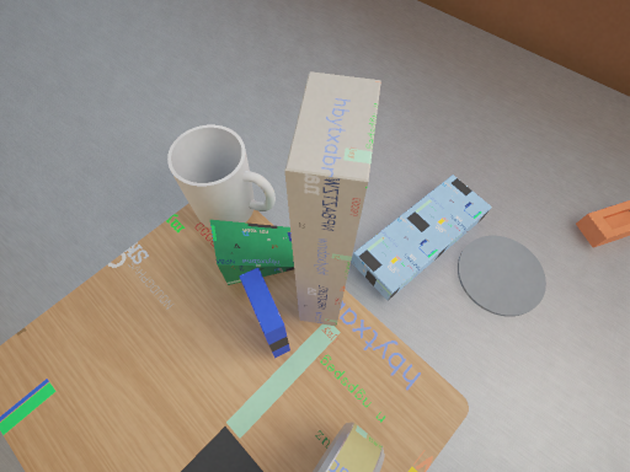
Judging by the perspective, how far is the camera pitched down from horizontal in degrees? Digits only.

63

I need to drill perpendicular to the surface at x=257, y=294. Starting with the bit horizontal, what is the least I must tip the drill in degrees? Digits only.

90

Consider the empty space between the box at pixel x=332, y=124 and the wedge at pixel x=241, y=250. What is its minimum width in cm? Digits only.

0.5

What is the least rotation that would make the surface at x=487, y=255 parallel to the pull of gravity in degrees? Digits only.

90

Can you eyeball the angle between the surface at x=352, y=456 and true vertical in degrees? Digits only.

60

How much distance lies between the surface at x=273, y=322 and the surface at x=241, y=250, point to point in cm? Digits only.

11.2

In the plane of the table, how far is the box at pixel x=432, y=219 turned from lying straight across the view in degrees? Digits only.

40

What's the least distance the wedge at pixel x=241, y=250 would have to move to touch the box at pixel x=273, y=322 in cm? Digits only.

3.1

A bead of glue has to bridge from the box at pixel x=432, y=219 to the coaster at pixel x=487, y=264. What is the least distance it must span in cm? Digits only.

1.1

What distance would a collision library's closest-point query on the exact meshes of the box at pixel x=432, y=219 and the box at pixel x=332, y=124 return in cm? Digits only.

1.0

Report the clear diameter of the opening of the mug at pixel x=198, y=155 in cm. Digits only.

6.6

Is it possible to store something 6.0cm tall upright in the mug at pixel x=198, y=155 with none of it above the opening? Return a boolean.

true

